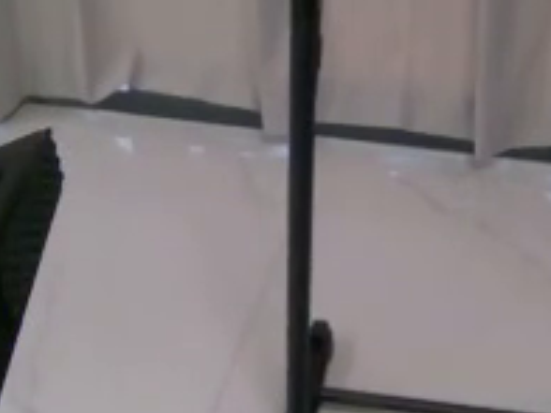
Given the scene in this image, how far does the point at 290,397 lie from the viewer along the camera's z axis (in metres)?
1.033

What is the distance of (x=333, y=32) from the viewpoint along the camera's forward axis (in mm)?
1687

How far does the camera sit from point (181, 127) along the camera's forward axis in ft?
5.673

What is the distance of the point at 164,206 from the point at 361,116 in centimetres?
44.2

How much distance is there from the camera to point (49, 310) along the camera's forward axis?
1.296m

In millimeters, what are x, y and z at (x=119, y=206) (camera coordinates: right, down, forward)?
(-254, 0, 1533)

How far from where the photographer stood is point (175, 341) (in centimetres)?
125.0

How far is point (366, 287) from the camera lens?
136.0 centimetres

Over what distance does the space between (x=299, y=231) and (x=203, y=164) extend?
0.757m

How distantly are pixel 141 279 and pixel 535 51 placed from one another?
0.802 m

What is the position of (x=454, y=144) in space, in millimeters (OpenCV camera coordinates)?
(341, -117, 1711)

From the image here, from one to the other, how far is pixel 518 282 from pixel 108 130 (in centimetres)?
80.4

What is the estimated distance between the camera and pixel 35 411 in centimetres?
113.7

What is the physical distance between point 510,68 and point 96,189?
0.755 meters

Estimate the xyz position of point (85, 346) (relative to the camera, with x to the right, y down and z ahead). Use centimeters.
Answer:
(-24.9, 18.7, 123.8)

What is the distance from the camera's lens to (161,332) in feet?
4.158

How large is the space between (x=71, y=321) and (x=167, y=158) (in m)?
0.449

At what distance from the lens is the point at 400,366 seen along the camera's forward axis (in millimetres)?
1215
